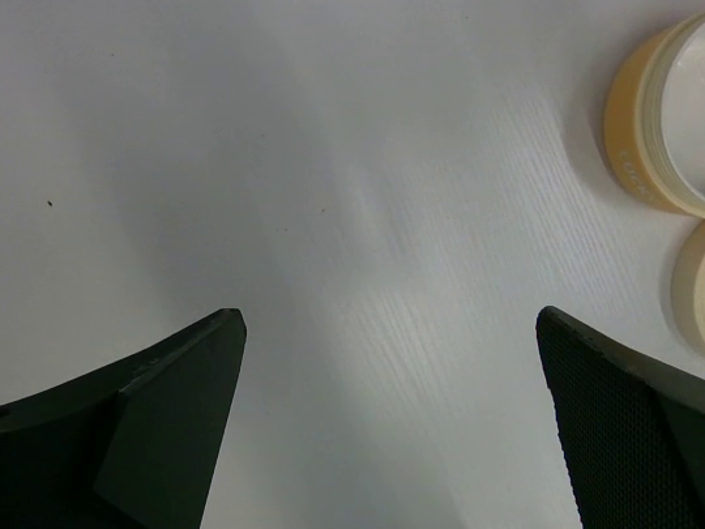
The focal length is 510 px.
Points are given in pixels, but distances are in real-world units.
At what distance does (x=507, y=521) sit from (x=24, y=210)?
35.0 centimetres

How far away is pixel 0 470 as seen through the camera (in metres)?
0.06

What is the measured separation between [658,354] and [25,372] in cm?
39.0

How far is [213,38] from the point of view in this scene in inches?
11.06

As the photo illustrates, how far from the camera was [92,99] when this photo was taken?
282 mm

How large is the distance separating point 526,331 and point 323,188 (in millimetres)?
154

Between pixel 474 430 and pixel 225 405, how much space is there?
8.93 inches

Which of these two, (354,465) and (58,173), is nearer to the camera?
(58,173)

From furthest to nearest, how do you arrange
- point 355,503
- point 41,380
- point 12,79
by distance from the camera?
point 355,503 > point 41,380 > point 12,79

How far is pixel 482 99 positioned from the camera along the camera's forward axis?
0.964 ft

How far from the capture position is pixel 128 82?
28.2 centimetres

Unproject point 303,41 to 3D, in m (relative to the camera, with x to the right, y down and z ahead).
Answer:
(-0.027, -0.125, 0.284)

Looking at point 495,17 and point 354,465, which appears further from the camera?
point 354,465

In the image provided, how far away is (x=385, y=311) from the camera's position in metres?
0.31

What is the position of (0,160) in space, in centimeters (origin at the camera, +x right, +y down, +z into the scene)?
(-19.1, -5.7, 28.4)

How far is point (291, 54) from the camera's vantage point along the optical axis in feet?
0.93

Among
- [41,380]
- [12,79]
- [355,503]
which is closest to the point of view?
[12,79]

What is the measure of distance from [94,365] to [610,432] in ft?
0.94

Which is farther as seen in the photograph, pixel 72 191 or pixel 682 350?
pixel 682 350

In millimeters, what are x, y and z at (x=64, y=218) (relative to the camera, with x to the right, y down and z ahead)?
(-160, -25, 290)

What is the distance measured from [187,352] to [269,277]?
7.41 inches

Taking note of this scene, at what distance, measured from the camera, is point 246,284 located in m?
0.30

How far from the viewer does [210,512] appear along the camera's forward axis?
319 mm
